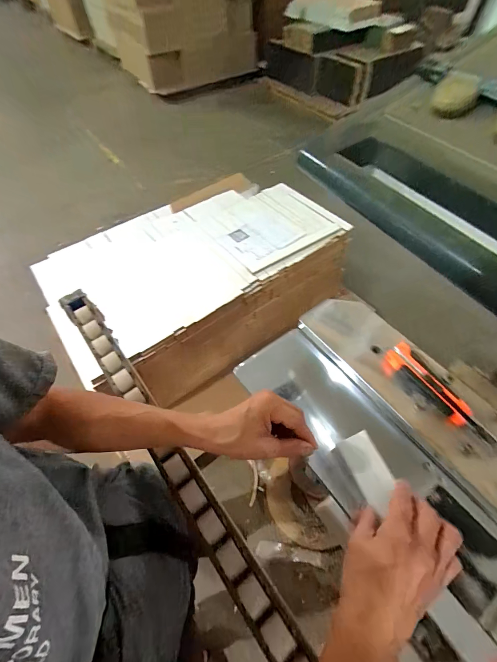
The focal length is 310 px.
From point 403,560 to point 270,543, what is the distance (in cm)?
103.6

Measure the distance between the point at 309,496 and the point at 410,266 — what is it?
4.895 feet

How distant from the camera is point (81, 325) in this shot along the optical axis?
0.552 meters

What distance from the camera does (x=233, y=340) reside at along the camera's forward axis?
1.205 meters

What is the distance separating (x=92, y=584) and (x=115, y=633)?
0.330 ft

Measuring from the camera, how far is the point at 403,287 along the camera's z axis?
2.008 m

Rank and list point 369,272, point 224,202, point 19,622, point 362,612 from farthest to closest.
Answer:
point 369,272, point 224,202, point 362,612, point 19,622

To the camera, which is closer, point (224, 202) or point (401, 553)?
point (401, 553)

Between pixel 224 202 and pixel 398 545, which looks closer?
pixel 398 545

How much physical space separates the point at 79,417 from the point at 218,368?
905 mm

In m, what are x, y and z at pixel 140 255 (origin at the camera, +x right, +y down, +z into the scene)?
(-0.469, -0.326, 1.335)

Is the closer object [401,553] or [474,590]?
[401,553]

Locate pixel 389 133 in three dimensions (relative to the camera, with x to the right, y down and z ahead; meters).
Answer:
(0.124, -0.174, 0.271)

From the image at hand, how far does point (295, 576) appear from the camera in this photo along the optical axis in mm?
1058

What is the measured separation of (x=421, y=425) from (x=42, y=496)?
430 mm

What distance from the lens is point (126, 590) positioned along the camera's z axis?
34.0 centimetres

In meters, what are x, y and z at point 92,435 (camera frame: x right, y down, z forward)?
(-0.185, 0.124, 0.366)

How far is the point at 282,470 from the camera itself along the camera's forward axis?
1.217 metres

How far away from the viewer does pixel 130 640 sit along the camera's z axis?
32.4cm

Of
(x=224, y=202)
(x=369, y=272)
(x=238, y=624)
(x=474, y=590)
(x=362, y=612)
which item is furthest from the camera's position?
(x=369, y=272)

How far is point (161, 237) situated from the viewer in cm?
123.8

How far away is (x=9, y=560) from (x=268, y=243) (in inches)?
44.11

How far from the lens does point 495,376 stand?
1.548 ft
